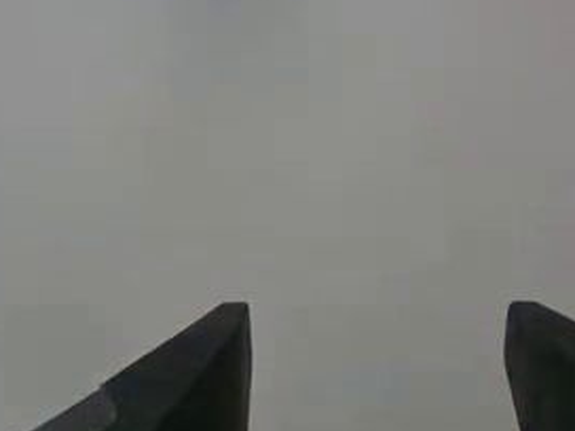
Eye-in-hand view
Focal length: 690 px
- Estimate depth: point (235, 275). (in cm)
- 19.2 centimetres.
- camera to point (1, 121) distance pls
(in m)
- It's roughly 0.237 metres from the lens.
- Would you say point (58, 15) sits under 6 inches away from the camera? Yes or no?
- no
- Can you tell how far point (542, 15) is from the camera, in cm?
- It's about 29.6 centimetres away.
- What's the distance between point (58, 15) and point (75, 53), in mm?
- I'd say 31 millimetres.
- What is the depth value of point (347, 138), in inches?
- 9.2 inches.
